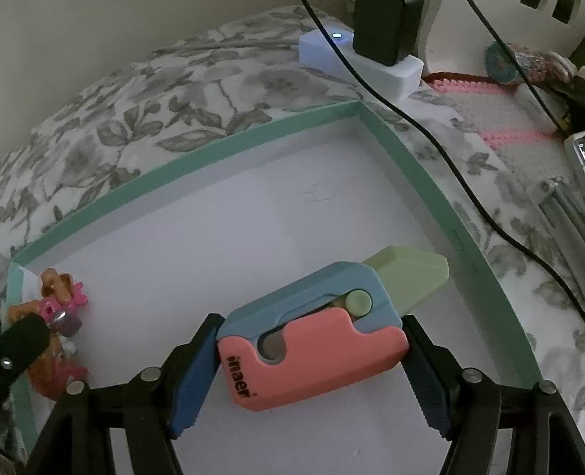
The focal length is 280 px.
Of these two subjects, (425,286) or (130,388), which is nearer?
(130,388)

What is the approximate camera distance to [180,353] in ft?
0.276

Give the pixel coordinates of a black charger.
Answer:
(386, 21)

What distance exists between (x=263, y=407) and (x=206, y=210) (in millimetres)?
122

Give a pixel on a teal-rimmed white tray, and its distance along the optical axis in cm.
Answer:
(422, 175), 14.1 cm

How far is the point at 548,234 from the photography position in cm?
14.4

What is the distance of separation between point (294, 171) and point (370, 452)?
0.168m

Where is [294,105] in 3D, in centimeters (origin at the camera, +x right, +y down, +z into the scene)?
(0.1, -10.9, 21.7)

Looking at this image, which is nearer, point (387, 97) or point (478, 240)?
point (478, 240)

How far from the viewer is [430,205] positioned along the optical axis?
142mm

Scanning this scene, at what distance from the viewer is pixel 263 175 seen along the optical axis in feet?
0.592

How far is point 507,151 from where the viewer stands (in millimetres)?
193

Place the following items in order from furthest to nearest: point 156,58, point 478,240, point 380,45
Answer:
point 156,58
point 380,45
point 478,240

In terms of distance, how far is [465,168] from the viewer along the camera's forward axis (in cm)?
17.3

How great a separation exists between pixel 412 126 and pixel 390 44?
0.229 ft

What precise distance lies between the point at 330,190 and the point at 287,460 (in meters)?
0.153

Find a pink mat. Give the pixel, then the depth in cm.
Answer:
(501,106), 22.5 cm

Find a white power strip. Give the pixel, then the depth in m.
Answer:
(383,77), 0.198 m

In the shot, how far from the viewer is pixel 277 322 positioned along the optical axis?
0.333ft

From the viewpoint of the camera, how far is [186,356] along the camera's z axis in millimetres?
82

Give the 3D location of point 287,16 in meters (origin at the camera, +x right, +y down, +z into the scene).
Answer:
(-0.012, -0.324, 0.323)
